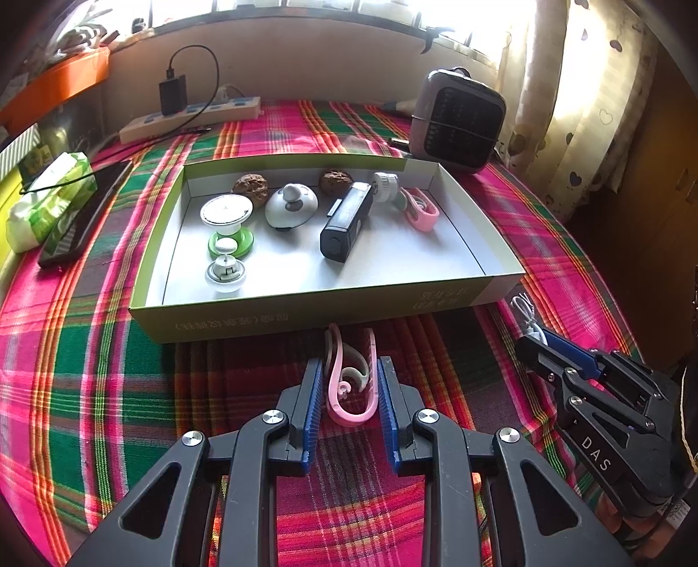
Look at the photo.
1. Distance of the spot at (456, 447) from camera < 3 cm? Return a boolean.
false
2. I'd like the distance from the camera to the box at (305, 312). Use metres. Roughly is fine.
about 0.13 m
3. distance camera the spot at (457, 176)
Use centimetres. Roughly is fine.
about 31 cm
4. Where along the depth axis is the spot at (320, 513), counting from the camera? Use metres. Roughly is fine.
about 0.09 m
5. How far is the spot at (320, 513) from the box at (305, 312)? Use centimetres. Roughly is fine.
about 10 cm
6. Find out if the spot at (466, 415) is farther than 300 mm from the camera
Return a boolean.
false
